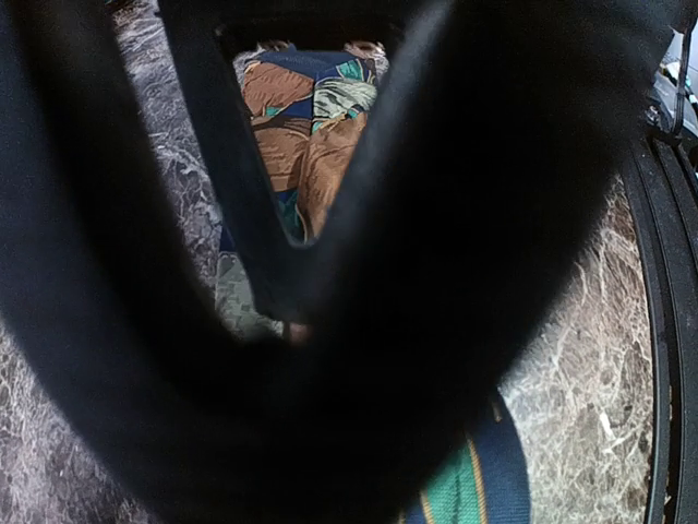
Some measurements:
Depth of the spot at pixel <213, 265> from the viewer? Report lengths in cm. 13.4
Please tell me whether the spot at pixel <309, 204> or the spot at pixel <220, 130> is farther from the camera. spot at pixel <309, 204>
Depth-wise, how much farther is the spot at pixel <298, 112> than the spot at pixel <196, 40>? Report lengths in cm. 11.0
What distance is the spot at pixel <243, 237> from the camera at? Report lengths in cm. 6.8
Find the distance between the spot at pixel <244, 187> and the camera. Report lengths in cm. 6.6
